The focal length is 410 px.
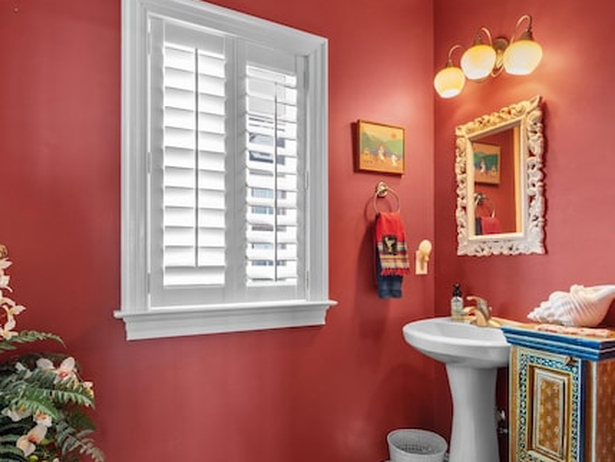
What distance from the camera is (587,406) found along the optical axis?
1.25 m

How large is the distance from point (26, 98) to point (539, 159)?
2.00 m

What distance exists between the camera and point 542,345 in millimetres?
1378

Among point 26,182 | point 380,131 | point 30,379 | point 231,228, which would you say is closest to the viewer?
point 30,379

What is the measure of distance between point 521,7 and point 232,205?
1.58 metres

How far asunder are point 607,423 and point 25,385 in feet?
5.75

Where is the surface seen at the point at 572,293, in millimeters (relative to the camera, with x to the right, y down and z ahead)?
(969, 233, 1483)

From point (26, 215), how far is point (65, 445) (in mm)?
785

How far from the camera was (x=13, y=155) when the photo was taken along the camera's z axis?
144 centimetres

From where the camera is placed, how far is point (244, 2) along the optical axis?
188 centimetres

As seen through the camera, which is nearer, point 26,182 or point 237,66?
point 26,182

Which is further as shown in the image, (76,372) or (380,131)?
(380,131)

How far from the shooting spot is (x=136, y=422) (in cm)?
155

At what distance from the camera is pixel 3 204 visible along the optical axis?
1420mm

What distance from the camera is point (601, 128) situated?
1.61 m

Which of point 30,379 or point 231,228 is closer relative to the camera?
point 30,379

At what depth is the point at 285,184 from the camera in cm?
192

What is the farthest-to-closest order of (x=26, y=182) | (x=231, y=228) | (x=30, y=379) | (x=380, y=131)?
(x=380, y=131)
(x=231, y=228)
(x=26, y=182)
(x=30, y=379)

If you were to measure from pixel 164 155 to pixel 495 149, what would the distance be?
1.50 metres

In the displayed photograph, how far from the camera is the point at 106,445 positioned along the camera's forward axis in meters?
1.49

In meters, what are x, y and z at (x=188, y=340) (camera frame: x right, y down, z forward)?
(-0.49, 0.46, 1.66)

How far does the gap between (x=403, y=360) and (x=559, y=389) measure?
93cm

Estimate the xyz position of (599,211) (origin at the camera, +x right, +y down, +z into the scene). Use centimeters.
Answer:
(113, -7, 159)
